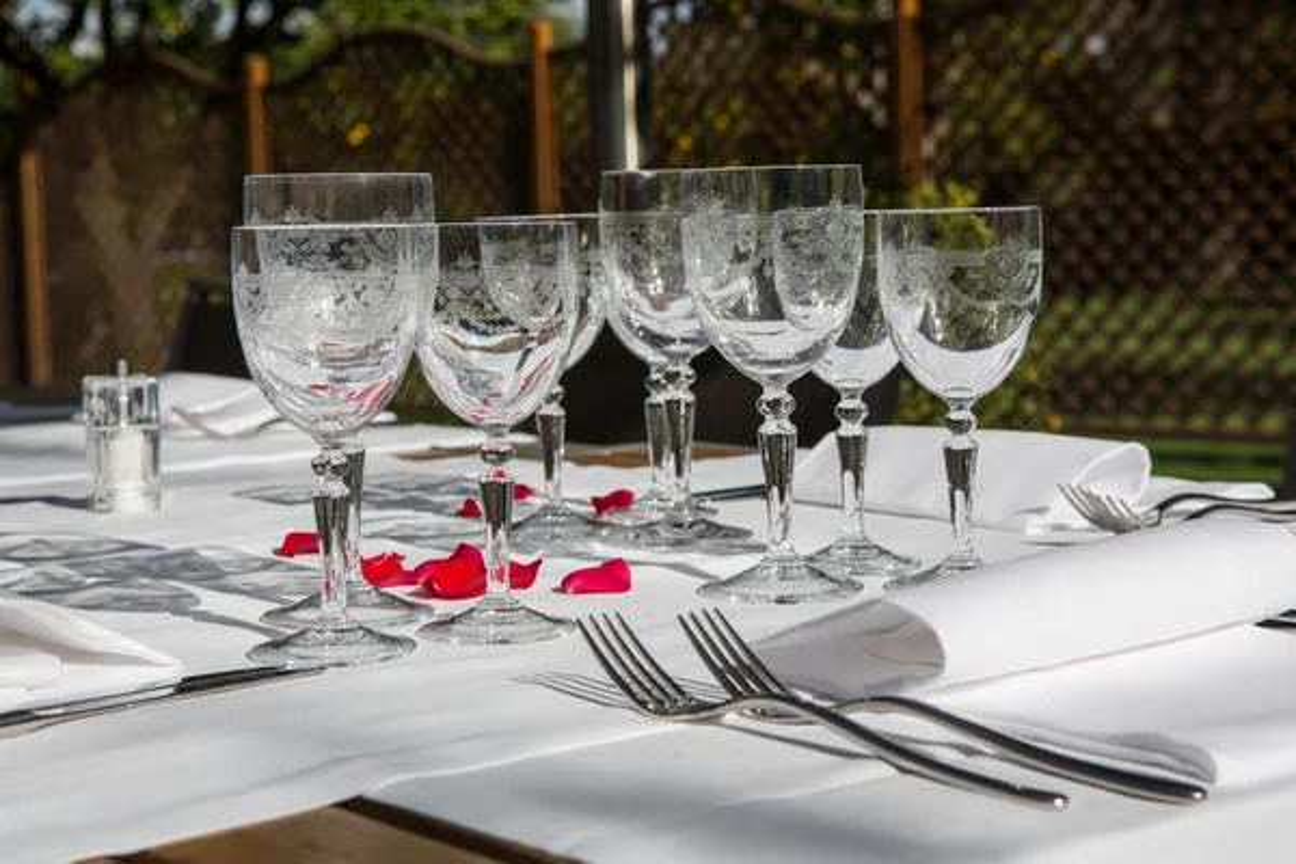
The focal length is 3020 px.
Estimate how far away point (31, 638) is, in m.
1.154
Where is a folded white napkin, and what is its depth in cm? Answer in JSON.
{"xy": [999, 478], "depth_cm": 147.7}
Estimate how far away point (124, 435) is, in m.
1.567
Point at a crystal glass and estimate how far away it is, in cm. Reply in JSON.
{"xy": [346, 208], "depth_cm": 130.7}
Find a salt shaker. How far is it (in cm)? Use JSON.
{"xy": [122, 441], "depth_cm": 156.0}
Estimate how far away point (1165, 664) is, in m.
1.115
